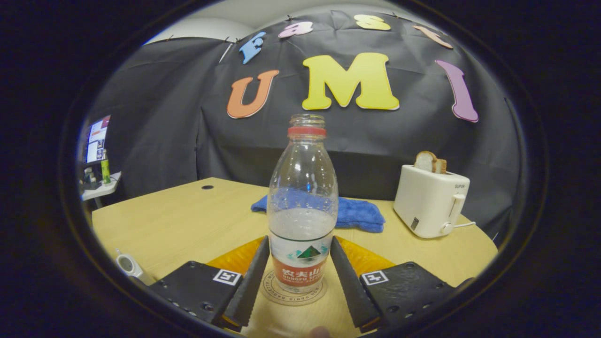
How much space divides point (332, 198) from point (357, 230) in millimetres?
278

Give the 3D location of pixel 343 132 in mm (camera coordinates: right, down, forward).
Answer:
(136, -148, 462)

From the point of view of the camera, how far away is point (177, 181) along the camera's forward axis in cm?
72.2

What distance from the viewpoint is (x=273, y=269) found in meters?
0.187

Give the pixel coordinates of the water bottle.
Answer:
(303, 207)

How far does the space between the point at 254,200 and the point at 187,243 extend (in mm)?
294

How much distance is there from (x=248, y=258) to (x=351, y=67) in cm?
65.5

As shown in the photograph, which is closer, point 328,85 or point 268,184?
point 328,85

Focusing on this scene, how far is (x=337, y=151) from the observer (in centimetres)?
47.6

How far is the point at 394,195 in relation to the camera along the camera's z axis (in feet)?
1.463

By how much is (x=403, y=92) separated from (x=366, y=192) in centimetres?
41.9

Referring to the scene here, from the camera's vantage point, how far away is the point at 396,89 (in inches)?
14.02

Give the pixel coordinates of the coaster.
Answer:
(293, 298)

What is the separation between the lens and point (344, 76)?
0.430 metres

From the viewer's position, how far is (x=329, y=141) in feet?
1.588

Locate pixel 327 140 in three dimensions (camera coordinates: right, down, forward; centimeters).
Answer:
(8.4, -12.1, 48.7)

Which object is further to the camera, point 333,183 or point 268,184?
point 268,184

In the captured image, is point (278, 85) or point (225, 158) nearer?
point (278, 85)

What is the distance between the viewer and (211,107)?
0.765 m
